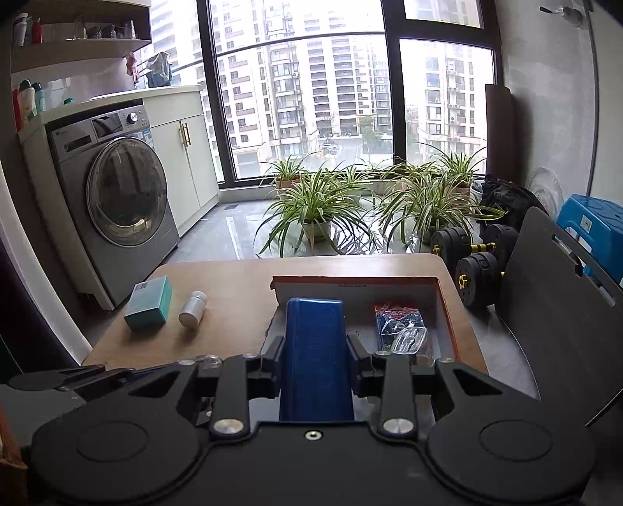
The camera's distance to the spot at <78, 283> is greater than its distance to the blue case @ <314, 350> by 873 millimetres.
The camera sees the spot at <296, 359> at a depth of 124 millimetres.
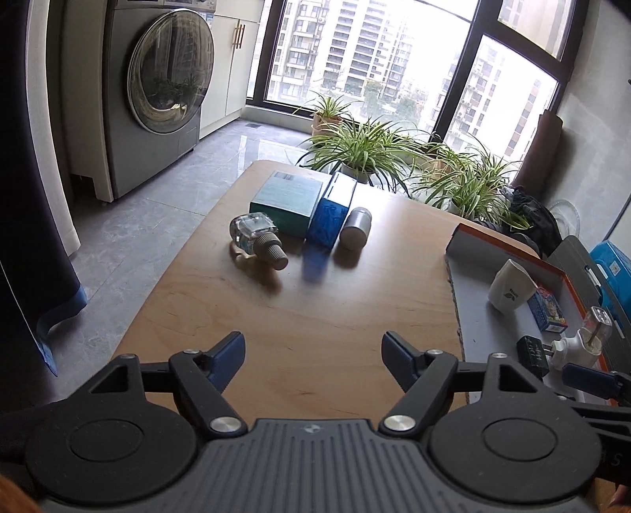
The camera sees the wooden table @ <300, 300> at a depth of 276 millimetres.
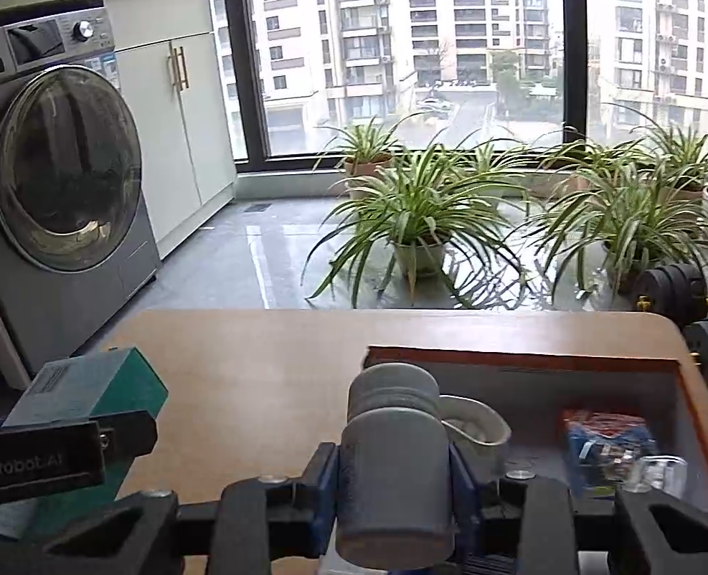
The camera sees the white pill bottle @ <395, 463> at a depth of 120 millimetres.
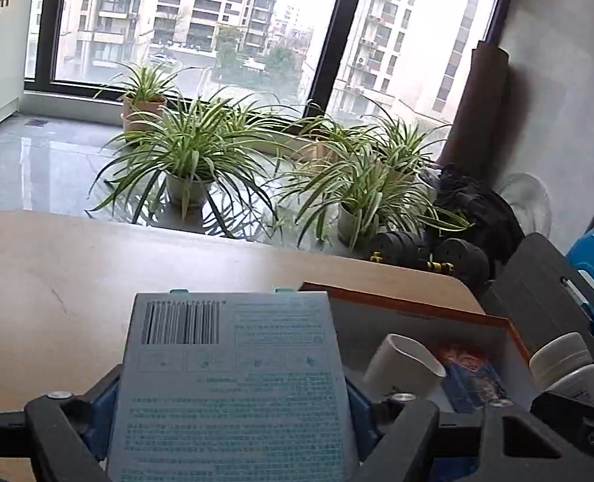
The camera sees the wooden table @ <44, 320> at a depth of 311 millimetres.
